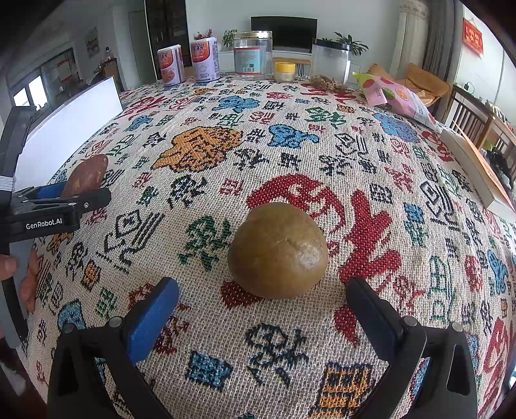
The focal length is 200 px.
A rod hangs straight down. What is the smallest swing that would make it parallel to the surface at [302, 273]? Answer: around 37°
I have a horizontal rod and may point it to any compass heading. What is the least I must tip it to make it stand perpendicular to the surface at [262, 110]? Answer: around 90°
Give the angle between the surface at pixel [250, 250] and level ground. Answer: around 34°
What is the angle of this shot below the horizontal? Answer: around 51°
